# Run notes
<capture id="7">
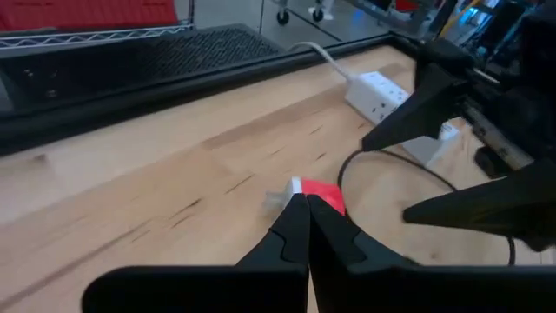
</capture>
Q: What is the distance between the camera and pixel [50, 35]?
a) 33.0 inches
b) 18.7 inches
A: a) 33.0 inches
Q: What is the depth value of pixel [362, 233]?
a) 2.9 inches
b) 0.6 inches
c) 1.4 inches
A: a) 2.9 inches
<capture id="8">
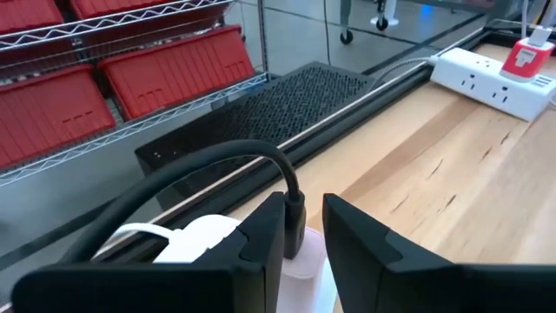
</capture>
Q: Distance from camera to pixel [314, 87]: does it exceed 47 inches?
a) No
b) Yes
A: a) No
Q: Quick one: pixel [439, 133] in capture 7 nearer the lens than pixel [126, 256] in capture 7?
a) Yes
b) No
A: b) No
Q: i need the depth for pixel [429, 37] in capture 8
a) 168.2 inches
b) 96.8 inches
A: b) 96.8 inches
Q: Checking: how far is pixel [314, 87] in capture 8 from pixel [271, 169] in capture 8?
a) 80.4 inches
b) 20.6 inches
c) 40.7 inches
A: b) 20.6 inches
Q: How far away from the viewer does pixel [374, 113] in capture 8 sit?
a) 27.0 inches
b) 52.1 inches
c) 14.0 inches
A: c) 14.0 inches
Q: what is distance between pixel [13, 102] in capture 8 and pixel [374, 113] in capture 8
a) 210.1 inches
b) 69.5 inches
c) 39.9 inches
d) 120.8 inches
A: c) 39.9 inches
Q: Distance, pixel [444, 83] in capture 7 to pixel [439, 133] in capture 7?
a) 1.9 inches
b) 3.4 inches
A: a) 1.9 inches
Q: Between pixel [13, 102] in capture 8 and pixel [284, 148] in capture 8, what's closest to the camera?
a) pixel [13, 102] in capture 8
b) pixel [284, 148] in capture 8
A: b) pixel [284, 148] in capture 8
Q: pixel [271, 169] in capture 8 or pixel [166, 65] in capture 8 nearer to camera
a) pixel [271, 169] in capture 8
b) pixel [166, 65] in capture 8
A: a) pixel [271, 169] in capture 8
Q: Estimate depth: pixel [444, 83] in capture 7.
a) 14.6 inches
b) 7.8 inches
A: b) 7.8 inches
